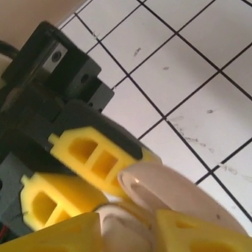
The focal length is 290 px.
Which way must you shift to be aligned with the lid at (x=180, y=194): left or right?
right
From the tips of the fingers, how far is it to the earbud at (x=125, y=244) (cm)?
0.5 centimeters
